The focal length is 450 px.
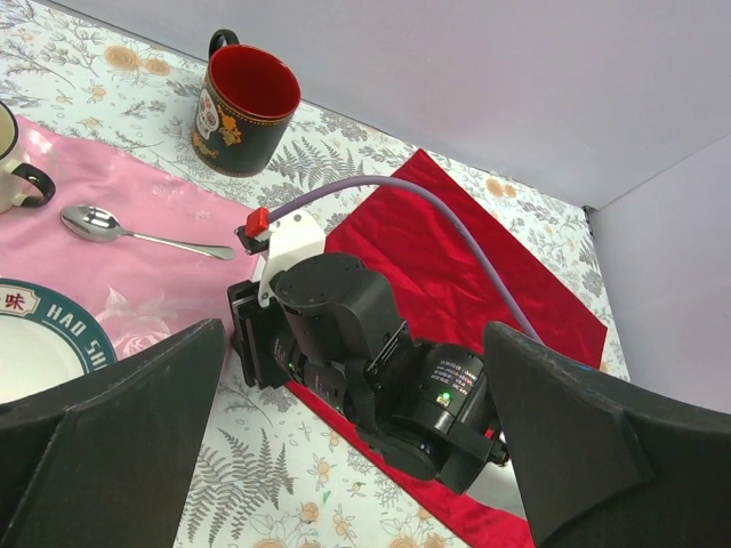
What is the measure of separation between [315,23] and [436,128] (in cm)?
26.2

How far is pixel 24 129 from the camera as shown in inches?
17.63

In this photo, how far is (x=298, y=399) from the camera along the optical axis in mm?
486

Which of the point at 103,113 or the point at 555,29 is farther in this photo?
the point at 555,29

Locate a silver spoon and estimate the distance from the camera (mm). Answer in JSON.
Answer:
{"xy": [138, 234], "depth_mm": 465}

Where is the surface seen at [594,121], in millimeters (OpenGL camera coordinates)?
(395, 260, -736)

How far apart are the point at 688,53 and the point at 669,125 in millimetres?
148

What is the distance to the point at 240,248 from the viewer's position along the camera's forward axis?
519 mm

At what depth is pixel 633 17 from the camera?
576 millimetres

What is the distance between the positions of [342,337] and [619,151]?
0.760 meters

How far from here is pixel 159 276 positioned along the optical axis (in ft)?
1.512

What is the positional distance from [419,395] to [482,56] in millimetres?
537

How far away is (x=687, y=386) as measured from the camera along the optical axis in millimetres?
734

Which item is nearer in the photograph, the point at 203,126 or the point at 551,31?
the point at 203,126

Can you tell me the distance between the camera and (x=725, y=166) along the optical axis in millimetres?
753

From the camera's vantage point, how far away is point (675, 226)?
0.806 m

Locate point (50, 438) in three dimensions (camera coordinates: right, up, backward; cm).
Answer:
(-4.6, -2.4, -6.6)

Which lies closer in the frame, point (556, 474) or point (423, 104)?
point (556, 474)
